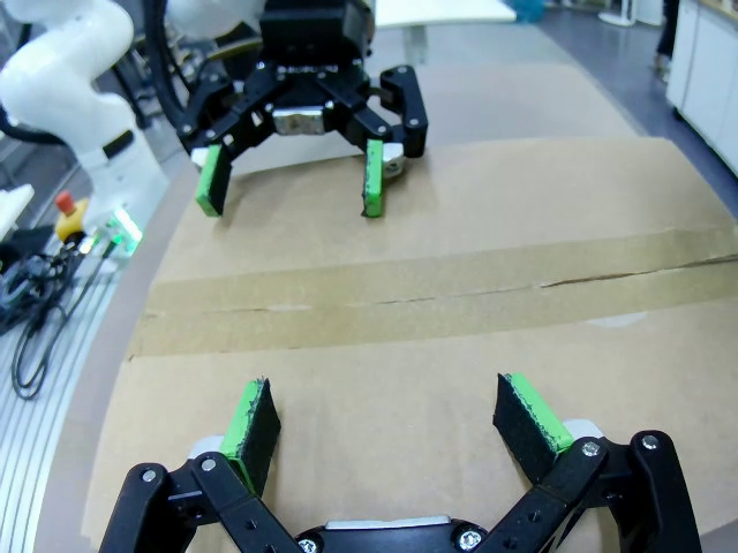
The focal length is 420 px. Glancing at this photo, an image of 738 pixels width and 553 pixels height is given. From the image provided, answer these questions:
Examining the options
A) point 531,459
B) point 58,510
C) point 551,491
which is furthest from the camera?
point 58,510

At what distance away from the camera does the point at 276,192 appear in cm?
26.1

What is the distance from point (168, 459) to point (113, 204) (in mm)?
554

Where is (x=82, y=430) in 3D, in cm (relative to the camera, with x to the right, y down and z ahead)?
(-23.8, 12.0, 27.8)

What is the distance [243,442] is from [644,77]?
3433 mm

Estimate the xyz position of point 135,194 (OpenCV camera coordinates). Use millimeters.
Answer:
(-355, -139, 563)

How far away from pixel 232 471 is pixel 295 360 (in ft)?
0.253

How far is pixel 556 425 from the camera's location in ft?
0.320

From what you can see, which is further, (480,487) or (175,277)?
(175,277)

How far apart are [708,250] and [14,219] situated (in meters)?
1.062

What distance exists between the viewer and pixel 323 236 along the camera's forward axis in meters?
0.215

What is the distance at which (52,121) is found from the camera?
1.321 ft

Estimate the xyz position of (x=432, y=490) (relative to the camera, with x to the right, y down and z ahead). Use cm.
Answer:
(2.0, 6.5, 12.2)

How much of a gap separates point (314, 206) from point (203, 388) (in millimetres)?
128

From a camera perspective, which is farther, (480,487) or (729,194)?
(729,194)

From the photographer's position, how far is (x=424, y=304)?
17.4cm

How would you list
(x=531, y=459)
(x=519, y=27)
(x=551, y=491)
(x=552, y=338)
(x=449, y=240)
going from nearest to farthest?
(x=551, y=491)
(x=531, y=459)
(x=552, y=338)
(x=449, y=240)
(x=519, y=27)

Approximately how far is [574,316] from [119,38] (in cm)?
68.8

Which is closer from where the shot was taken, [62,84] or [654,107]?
[62,84]

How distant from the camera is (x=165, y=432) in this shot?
0.147 metres

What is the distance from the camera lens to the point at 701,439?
0.364ft

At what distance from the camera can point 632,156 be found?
23.7 cm

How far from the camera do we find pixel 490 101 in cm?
51.0
